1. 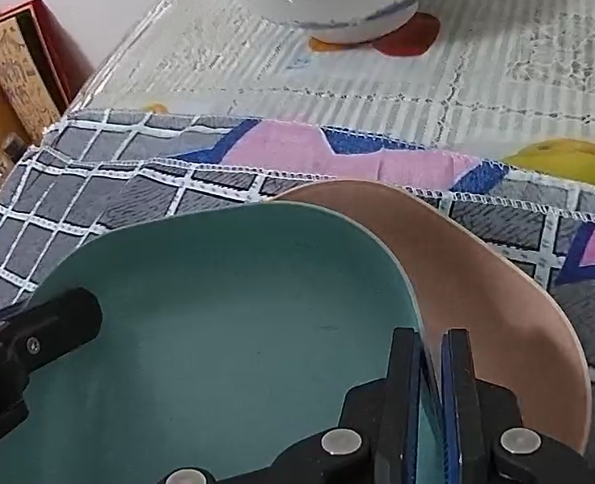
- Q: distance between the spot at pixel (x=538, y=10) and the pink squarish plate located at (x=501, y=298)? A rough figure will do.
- About 21 cm
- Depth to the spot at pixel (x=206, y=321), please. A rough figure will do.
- About 17 cm
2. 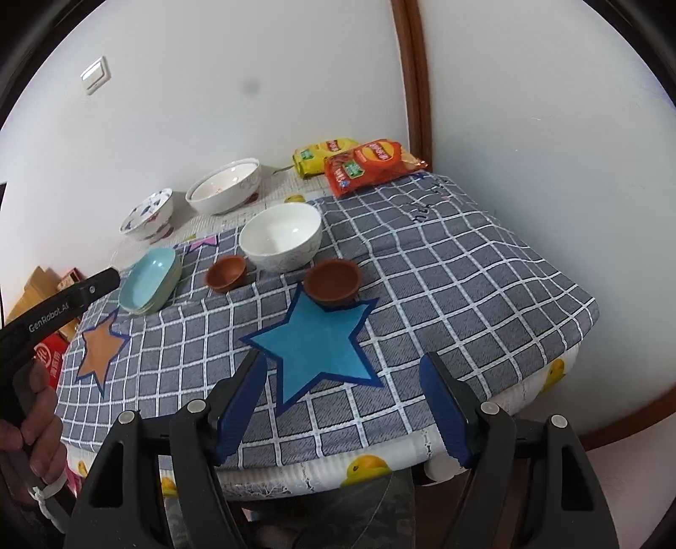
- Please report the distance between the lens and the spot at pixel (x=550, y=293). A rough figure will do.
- About 28 cm
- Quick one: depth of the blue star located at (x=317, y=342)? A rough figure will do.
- About 29 cm
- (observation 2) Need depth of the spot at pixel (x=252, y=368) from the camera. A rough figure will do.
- About 10 cm
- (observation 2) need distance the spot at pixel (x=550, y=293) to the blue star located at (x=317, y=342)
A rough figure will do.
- About 33 cm
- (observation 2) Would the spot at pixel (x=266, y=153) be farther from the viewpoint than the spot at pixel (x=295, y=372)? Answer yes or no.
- Yes
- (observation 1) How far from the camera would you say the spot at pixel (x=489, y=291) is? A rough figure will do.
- About 14 cm
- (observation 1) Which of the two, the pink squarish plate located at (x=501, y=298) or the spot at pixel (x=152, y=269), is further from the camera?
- The spot at pixel (x=152, y=269)
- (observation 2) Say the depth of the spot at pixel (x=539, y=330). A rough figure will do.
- About 24 cm
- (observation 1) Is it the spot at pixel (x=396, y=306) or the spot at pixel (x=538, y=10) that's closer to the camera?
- The spot at pixel (x=396, y=306)
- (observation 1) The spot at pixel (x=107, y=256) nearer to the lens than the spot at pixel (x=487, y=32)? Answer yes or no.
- Yes
